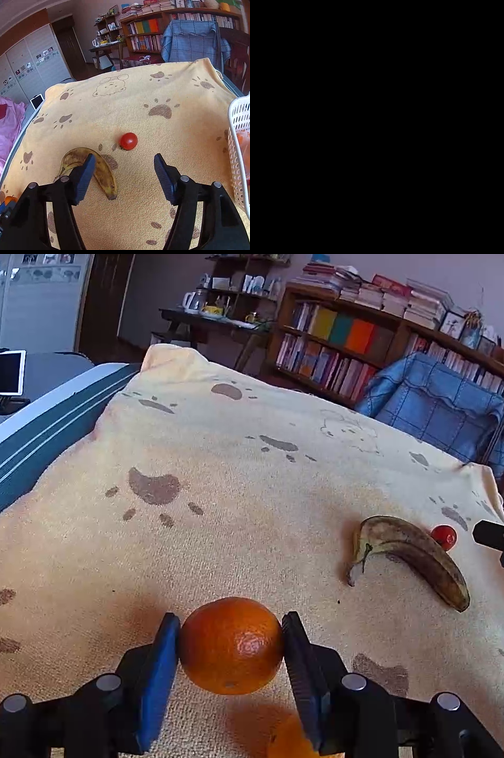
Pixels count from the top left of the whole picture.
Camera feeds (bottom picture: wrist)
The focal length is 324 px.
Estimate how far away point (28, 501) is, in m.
0.171
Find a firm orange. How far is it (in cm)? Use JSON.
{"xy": [232, 645], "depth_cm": 10.0}
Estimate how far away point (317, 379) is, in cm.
160.9
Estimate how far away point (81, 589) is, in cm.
15.4
